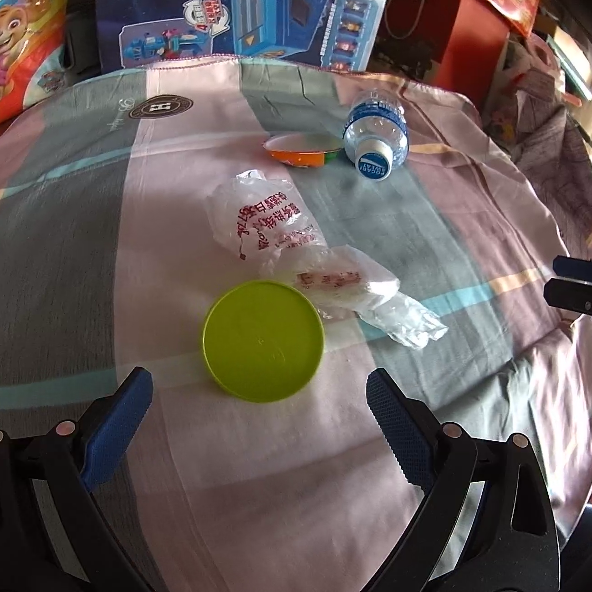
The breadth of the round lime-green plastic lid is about 5 cm.
